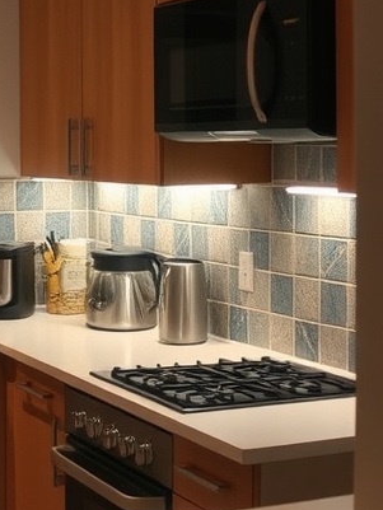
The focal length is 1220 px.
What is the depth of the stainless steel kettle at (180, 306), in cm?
355.3
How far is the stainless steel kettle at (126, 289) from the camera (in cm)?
379.5
